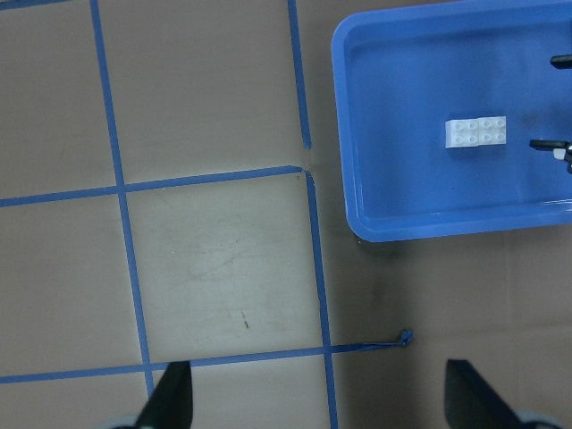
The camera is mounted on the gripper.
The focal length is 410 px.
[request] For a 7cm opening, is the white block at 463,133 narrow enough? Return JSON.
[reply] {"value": true}
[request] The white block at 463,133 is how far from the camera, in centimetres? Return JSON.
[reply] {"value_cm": 49.1}
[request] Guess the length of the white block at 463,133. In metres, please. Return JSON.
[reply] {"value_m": 0.068}
